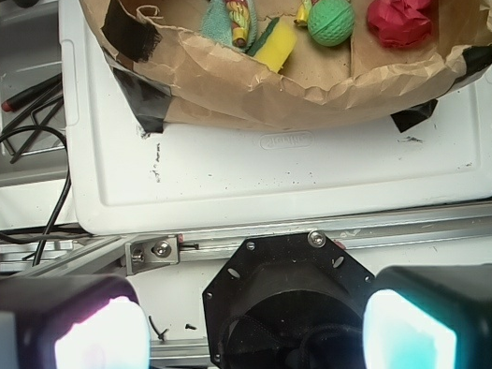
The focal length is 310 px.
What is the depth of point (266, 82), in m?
0.153
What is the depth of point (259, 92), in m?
0.161
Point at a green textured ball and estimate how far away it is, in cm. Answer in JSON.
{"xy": [330, 23], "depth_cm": 24.6}
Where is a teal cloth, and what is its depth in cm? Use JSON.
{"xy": [216, 28], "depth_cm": 25.9}
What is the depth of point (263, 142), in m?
0.285
